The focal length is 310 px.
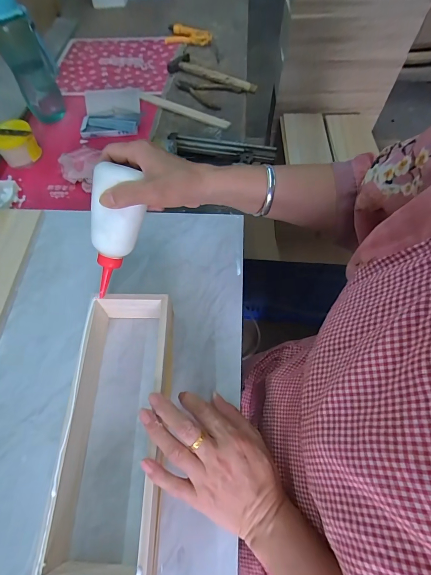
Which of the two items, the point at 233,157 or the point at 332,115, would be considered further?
the point at 332,115

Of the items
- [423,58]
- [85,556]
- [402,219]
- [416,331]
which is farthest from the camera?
[423,58]

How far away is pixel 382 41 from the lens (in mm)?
718

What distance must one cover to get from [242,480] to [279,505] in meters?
0.04

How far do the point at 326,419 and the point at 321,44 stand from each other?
0.84 metres

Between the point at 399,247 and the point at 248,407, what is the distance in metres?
0.31

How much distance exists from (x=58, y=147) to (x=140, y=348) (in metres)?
0.53

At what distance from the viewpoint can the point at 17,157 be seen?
24.02 inches

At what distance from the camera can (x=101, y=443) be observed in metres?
0.36

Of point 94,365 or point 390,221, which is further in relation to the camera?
point 94,365

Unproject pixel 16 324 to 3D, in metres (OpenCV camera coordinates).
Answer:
(-0.288, 0.054, 0.431)

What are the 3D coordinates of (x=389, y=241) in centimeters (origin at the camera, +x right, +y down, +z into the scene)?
(14.1, -3.8, 26.4)

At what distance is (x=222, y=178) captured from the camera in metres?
0.34

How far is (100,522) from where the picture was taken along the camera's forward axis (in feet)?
1.07

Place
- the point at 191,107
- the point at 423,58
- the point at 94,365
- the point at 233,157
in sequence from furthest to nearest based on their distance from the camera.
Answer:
the point at 423,58
the point at 191,107
the point at 233,157
the point at 94,365

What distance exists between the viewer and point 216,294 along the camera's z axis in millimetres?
455

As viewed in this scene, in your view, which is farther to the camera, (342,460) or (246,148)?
(246,148)

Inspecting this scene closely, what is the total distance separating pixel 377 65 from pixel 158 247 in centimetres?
71.5

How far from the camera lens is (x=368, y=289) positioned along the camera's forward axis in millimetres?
243

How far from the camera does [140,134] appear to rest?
69.0 centimetres

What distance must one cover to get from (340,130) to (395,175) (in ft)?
2.34

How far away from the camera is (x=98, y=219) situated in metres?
0.34

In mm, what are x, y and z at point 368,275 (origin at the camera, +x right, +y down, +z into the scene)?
(121, -10, 257)
